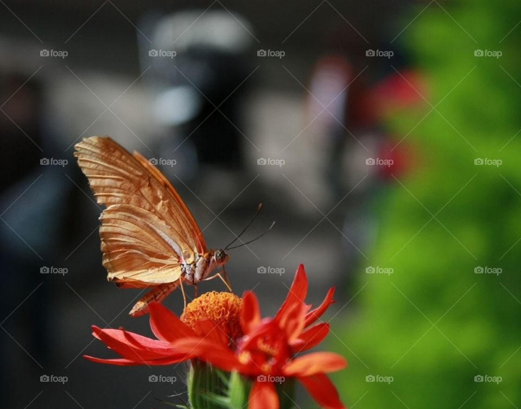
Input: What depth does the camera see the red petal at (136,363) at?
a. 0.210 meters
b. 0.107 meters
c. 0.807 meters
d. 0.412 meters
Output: a.
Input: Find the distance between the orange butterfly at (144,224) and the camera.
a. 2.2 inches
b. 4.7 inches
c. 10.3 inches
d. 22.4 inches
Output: c.
